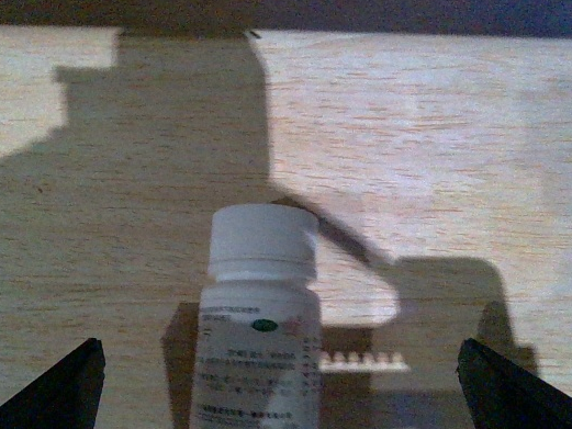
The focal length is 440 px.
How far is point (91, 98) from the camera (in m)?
0.140
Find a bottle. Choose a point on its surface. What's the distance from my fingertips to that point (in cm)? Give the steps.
Where the fingertips would meet: pixel (277, 356), depth ≈ 10.0 cm
Bottle: pixel (256, 352), depth ≈ 9.3 cm
Ahead = object depth - fingertip depth = 9.3 - 10.0 = -0.7 cm
Right of the fingertips ≈ -0.5 cm
Down from the fingertips ≈ -0.2 cm
Straight-line distance = sqrt(ahead^2 + right^2 + down^2) = sqrt((-0.7)^2 + (-0.5)^2 + (-0.2)^2) = 0.9 cm
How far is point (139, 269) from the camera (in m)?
0.127
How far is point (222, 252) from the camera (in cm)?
10.6
